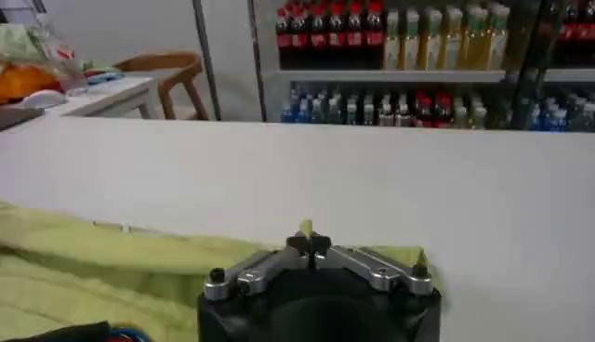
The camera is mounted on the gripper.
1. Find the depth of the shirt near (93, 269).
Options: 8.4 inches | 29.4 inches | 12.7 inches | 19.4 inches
12.7 inches
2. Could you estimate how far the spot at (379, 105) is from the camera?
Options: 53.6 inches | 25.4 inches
53.6 inches
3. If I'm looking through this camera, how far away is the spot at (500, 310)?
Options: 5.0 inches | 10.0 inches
10.0 inches
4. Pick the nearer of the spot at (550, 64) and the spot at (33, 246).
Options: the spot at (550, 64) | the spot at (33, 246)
the spot at (33, 246)
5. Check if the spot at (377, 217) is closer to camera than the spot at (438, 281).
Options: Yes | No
No
